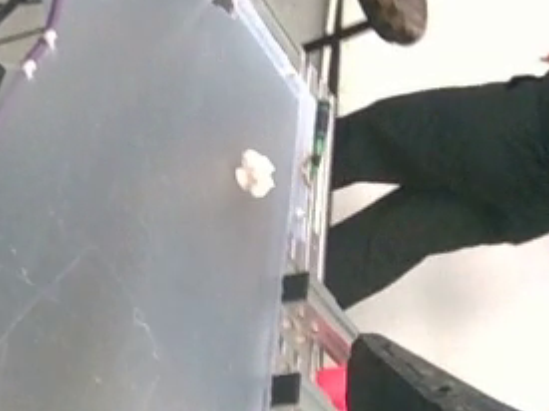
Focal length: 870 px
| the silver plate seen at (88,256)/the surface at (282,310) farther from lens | the surface at (282,310) |
